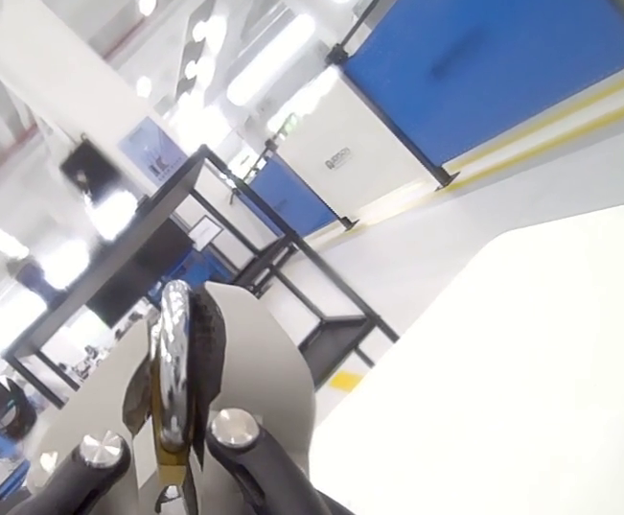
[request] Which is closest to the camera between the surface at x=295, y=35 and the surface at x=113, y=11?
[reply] the surface at x=113, y=11
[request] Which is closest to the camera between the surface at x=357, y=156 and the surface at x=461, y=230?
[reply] the surface at x=461, y=230
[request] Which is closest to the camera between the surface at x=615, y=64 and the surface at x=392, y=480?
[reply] the surface at x=392, y=480
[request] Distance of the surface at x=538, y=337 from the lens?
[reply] around 48 centimeters
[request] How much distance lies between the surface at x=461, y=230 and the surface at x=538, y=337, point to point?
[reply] around 243 centimeters
